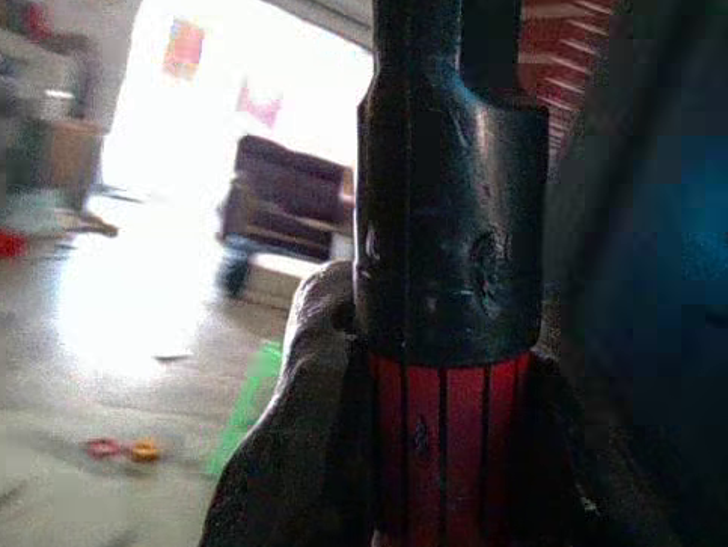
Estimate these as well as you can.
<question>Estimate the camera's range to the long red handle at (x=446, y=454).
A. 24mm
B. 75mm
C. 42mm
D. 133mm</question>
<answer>B</answer>
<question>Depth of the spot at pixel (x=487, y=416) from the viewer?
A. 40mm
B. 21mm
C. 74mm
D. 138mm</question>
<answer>C</answer>
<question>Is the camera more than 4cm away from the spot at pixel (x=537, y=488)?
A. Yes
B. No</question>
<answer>A</answer>
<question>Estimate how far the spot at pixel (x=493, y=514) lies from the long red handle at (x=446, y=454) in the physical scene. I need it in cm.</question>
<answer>1.2cm</answer>
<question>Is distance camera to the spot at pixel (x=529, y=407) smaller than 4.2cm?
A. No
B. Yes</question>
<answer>A</answer>
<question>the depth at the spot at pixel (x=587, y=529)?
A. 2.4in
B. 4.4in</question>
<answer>A</answer>
